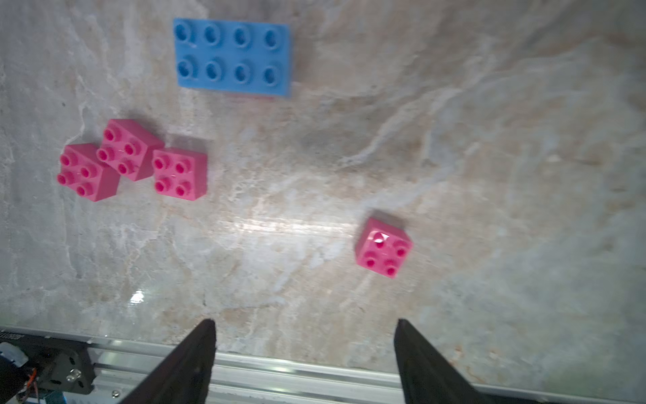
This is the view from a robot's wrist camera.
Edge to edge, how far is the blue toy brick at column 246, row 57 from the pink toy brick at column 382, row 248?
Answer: 3.8 in
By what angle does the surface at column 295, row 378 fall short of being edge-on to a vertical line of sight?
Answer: 90°
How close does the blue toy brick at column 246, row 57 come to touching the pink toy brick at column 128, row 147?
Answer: 2.2 in
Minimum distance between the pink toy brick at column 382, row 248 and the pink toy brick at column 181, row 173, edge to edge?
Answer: 4.9 in
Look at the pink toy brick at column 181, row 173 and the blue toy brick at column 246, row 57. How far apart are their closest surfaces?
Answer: 1.7 in
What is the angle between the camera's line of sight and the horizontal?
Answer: 72°
